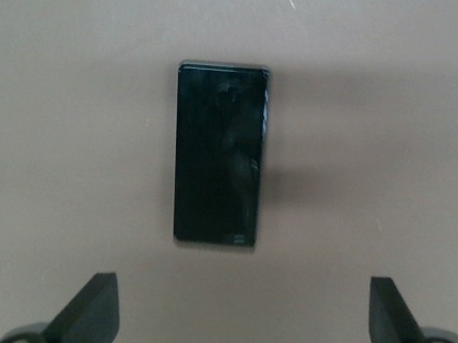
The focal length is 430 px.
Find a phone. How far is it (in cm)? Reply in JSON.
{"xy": [222, 97], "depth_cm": 33.6}
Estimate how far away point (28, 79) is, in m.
0.341
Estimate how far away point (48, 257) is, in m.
0.379
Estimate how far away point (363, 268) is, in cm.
38.3
